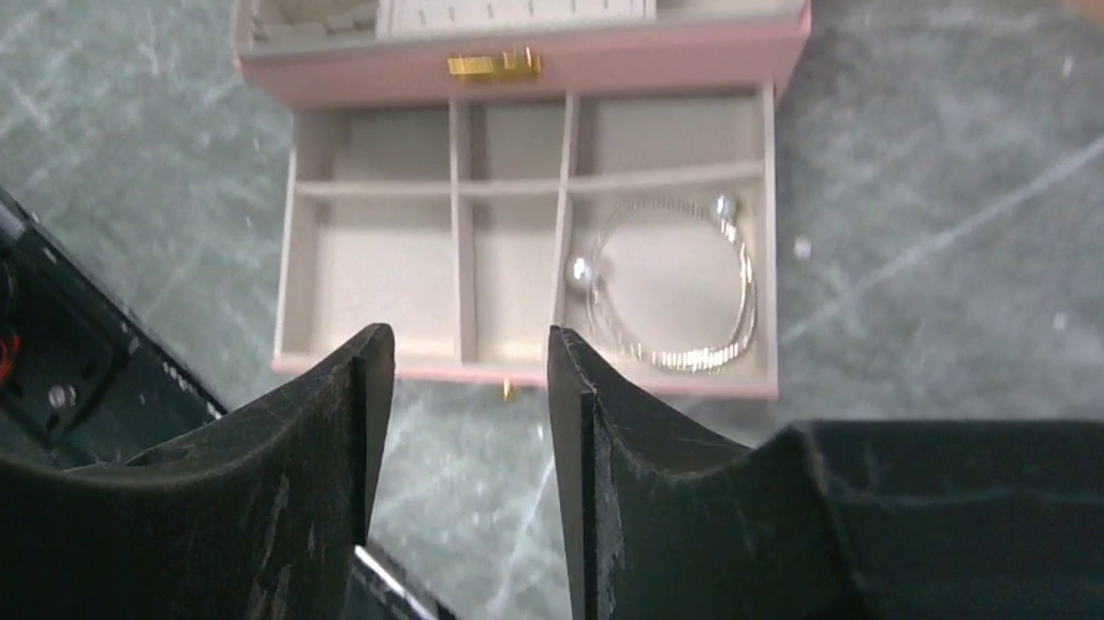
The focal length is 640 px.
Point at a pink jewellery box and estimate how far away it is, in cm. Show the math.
Pixel: (648, 3)
Endpoints: (236, 12), (808, 12)
Apparent size = 808 − 236 = 572 px
True size ≈ 22.5 cm
Depth = focal length × true size ÷ apparent size = 640 × 22.5 ÷ 572 = 25.2 cm
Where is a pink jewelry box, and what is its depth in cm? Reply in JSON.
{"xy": [462, 173], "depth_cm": 29.6}
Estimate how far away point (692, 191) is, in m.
0.28
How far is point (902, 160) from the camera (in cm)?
27.3
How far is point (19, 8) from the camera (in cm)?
42.3
